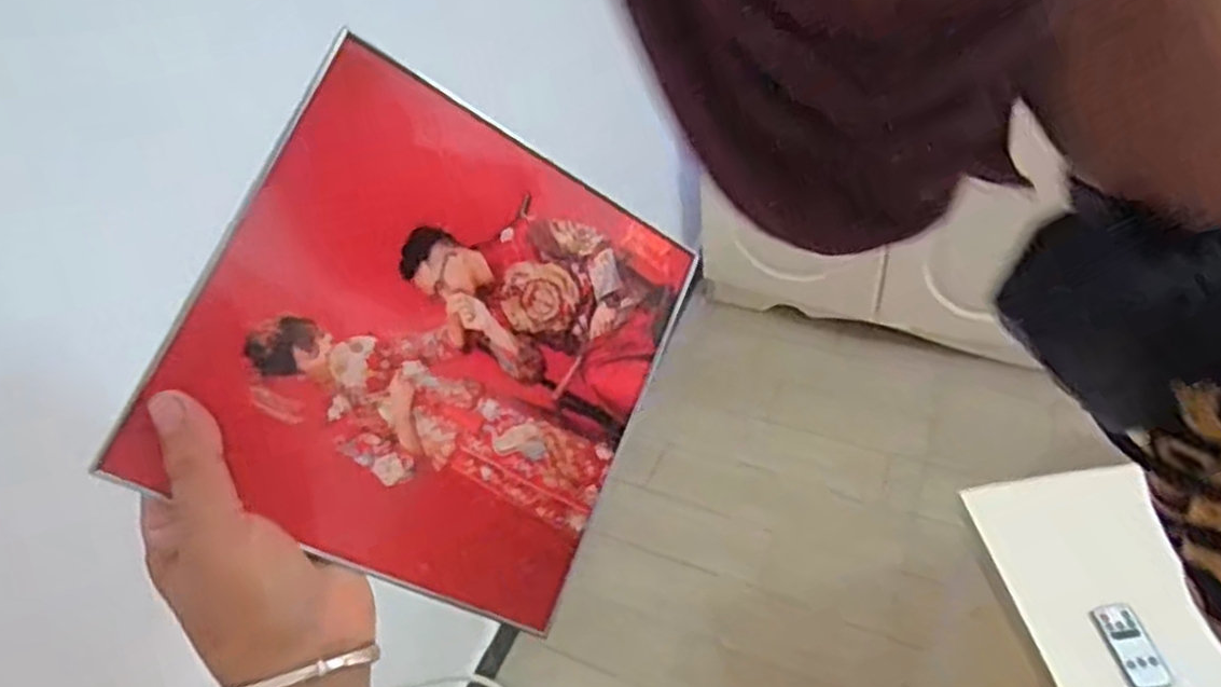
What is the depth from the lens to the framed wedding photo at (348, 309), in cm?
37.0
